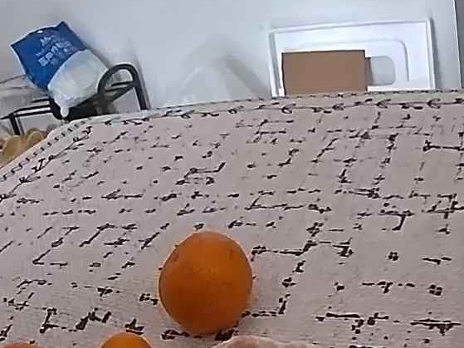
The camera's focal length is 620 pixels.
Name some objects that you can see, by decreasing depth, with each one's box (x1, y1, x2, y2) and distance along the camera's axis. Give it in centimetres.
blue plastic bag: [12, 22, 87, 91], 177.3 cm
brown cardboard box: [281, 50, 369, 96], 166.1 cm
orange fruit: [159, 231, 253, 336], 24.8 cm

